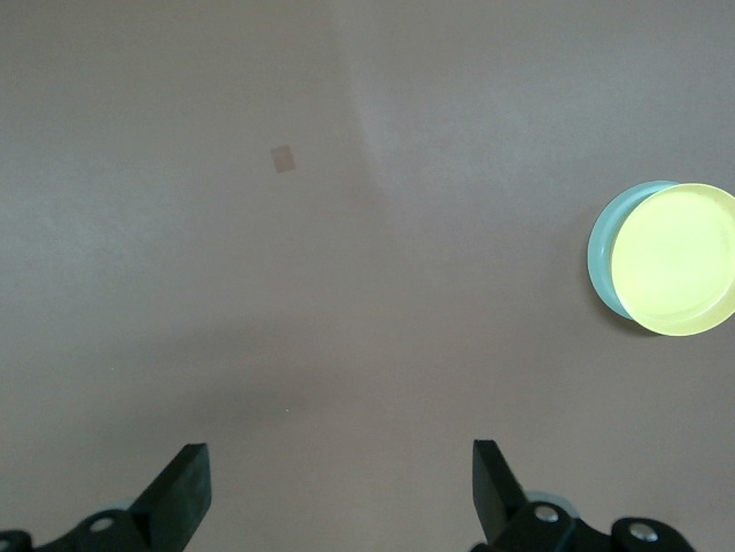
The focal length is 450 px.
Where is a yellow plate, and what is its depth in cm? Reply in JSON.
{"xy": [673, 259], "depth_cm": 55.4}
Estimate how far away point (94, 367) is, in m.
0.566
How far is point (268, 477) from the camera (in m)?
0.591
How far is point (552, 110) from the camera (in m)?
0.543
